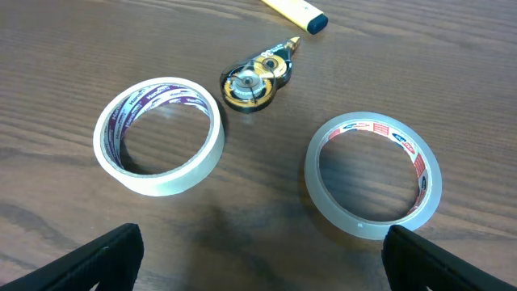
Q1. Reading the image from its right edge, does the white tape roll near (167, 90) come later than the black-and-gold correction-tape dispenser?
A1. yes

Q2. Is the horizontal gap from the white tape roll to the right edge bigger than half the image width?
A2. yes

